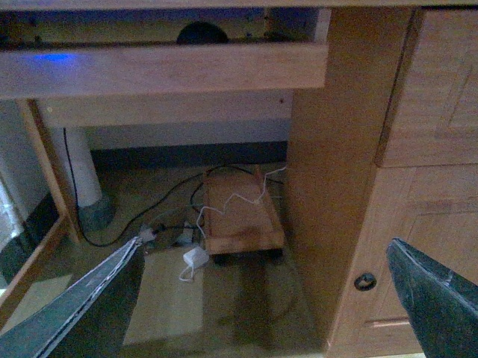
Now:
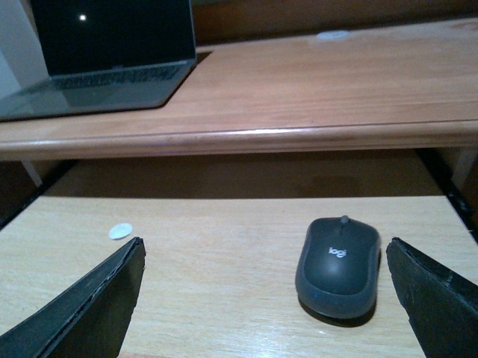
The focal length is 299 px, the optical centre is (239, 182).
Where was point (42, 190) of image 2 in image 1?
out of view
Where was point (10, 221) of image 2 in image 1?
out of view
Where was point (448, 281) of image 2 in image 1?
on the gripper
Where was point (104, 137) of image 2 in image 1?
out of view
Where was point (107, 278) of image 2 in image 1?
on the gripper
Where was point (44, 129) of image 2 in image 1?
out of view
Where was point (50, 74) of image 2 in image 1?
out of view
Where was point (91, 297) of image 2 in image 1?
on the gripper
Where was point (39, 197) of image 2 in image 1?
out of view
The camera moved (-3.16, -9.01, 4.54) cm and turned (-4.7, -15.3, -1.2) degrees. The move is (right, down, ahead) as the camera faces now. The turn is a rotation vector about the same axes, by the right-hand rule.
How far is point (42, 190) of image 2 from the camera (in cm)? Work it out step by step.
In image 1: out of view, so can't triangulate
Estimated depth ≈ 41.4 cm
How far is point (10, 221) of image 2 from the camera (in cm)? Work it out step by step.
In image 1: out of view, so can't triangulate
Estimated depth ≈ 38.0 cm
